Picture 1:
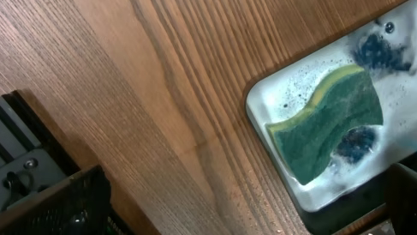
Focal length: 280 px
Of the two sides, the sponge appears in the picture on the right.
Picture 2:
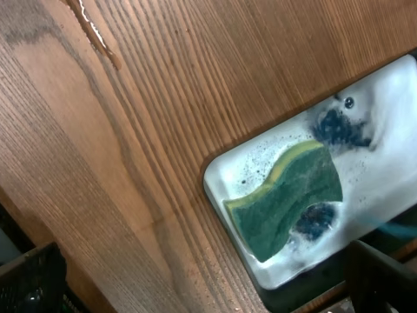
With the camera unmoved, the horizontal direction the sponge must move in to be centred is left.
